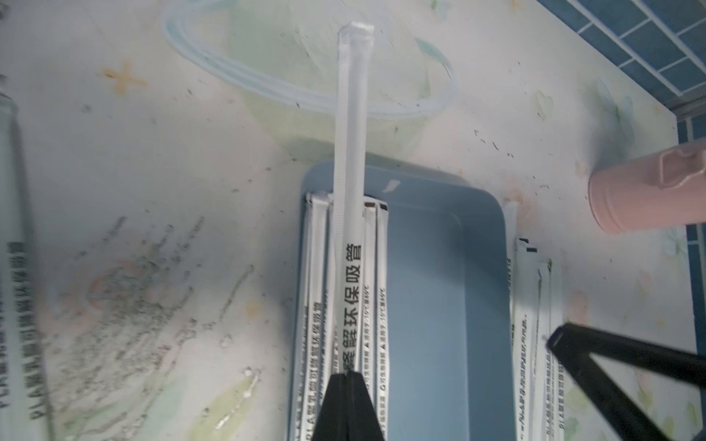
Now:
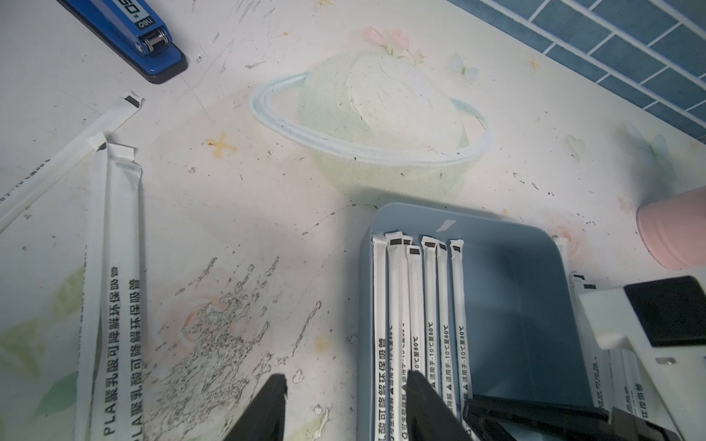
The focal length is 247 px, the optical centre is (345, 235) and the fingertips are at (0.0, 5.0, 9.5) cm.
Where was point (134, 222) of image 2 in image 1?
[9, 172]
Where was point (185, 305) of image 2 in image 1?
[89, 270]
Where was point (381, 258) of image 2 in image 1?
[321, 220]
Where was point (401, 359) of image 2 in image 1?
[335, 322]
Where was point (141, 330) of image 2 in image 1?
[33, 298]
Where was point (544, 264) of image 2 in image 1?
[488, 229]
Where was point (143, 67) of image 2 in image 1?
out of view
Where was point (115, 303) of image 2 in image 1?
out of view
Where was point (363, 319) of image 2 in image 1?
[300, 283]
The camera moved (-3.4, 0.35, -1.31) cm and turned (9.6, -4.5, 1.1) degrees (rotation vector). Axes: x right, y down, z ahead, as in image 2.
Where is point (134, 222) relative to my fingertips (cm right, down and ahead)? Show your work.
In image 1: (9, 172)
Lens distortion: small
Without the rotation = (9, 172) rotated by (-9.6, 4.5, -1.1) degrees = (65, 224)
Parallax in x = 65 - 134 = -69 px
Pixels from centre = 65 - 345 = -280 px
Depth = (focal length * move right - pixels from centre * move ahead) / parallax = (247 * (-3.4) - (-280) * (-1.31)) / (-69) = (-839.8 - 366.8) / (-69) = -1206.6 / (-69) = 17.5 cm
Right of the camera = (x - centre x) * depth / focal length = (134 - 345) * 17.5 / 247 = -14.9 cm
Down from the camera = (y - centre y) * depth / focal length = (222 - 235) * 17.5 / 247 = -0.9 cm
Offset = (right, down, depth) - fingertips = (-14.9, -0.9, 17.5) - (0.0, 5.0, 9.5) = (-14.9, -5.9, 8.0) cm
Would the fingertips close on that exact spot? no
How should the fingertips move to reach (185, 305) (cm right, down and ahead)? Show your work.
In image 1: (89, 270)
Lens distortion: small
Without the rotation = (89, 270) rotated by (-9.6, 4.5, -1.1) degrees = (119, 314)
Parallax in x = 119 - 185 = -66 px
Pixels from centre = 119 - 345 = -226 px
Depth = (focal length * move right - pixels from centre * move ahead) / parallax = (247 * (-3.4) - (-226) * (-1.31)) / (-66) = (-839.8 - 296.06) / (-66) = -1135.86 / (-66) = 17.2 cm
Right of the camera ~ -11.0 cm
Down from the camera ~ 4.5 cm
Offset = (right, down, depth) - fingertips = (-11.0, 4.5, 17.2) - (0.0, 5.0, 9.5) = (-11.0, -0.5, 7.7) cm
Would the fingertips close on that exact spot? no
